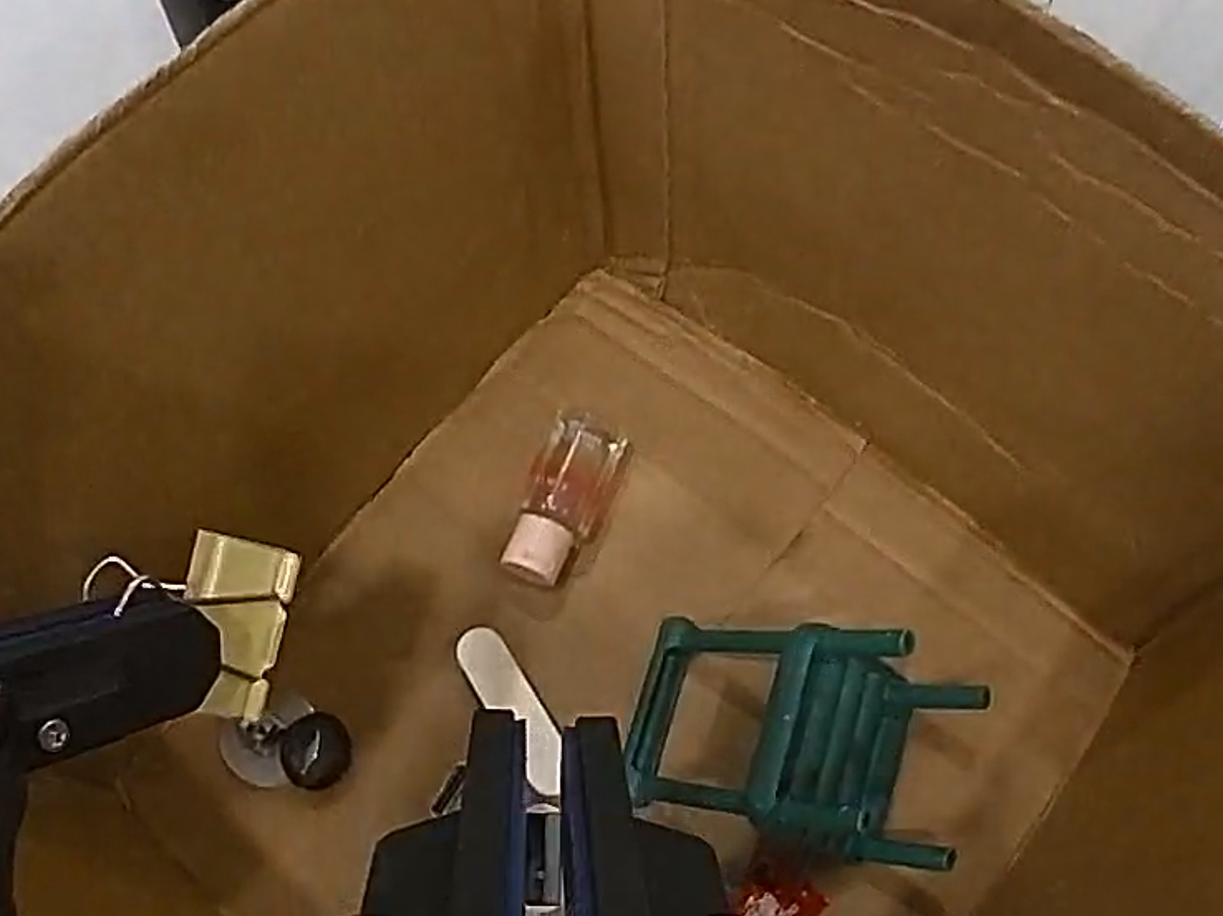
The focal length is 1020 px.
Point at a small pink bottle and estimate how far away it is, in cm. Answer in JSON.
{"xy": [569, 487], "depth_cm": 35.1}
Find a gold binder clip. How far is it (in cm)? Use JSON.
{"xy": [237, 607], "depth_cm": 17.8}
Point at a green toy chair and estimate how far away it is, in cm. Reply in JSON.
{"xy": [814, 742], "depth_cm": 28.9}
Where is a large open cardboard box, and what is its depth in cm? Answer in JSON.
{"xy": [933, 148], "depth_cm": 24.3}
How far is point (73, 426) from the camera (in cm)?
23.9
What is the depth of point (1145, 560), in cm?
28.8
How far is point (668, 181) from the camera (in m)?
0.342
